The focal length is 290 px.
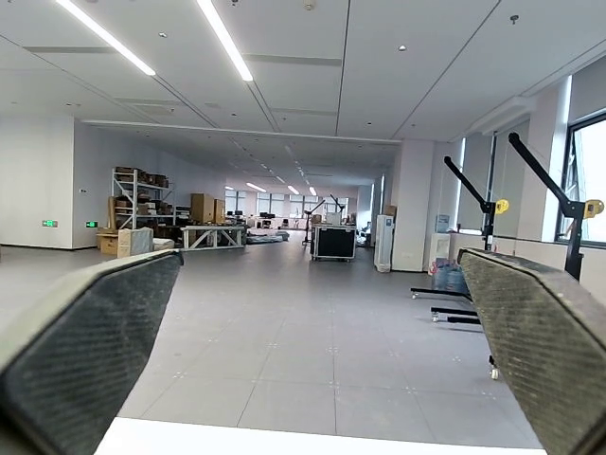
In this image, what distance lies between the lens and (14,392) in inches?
1.76

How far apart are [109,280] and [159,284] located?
0.021 m

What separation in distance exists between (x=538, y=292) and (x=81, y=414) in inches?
3.81

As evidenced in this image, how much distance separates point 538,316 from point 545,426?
0.023 meters

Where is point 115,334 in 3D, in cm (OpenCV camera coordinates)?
(-4.5, 2.1, 6.5)

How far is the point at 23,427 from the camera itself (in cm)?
4.6

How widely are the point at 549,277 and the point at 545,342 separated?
0.046ft

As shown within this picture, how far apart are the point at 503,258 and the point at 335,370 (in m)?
2.180

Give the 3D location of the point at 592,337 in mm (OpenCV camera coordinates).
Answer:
(50, 18, 51)

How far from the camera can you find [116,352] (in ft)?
0.215

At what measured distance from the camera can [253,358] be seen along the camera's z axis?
2.134m

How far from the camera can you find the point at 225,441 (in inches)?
16.12

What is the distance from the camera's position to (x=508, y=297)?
7.3 centimetres

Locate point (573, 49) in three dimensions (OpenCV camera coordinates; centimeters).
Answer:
(220.3, -163.1, 236.9)

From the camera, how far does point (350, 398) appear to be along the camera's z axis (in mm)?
1758

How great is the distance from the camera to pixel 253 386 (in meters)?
1.819

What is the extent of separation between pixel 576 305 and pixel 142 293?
9.8 cm

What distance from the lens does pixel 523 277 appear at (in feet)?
0.223
